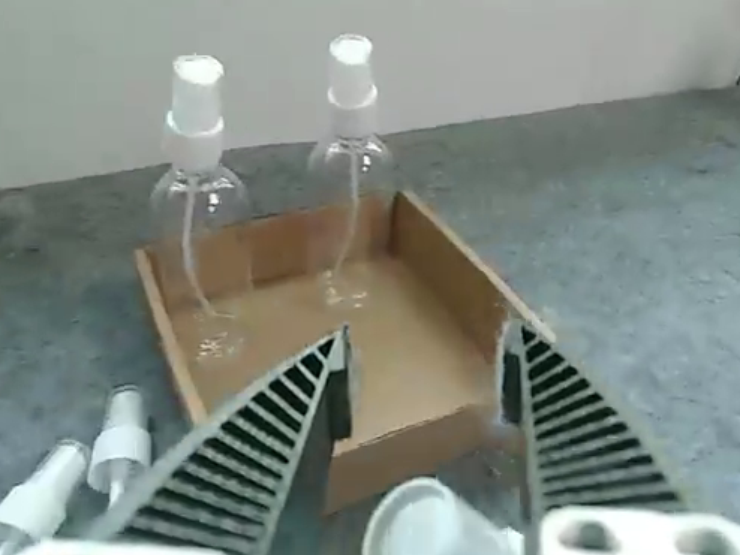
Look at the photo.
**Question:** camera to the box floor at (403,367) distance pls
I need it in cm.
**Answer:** 33.2 centimeters

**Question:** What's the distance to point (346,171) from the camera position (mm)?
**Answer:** 316 millimeters

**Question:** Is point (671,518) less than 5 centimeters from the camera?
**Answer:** No

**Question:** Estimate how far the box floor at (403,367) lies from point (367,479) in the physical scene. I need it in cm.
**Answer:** 7.7 centimeters

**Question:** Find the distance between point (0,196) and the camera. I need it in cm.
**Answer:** 43.7 centimeters

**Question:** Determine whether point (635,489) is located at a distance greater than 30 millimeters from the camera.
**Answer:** Yes

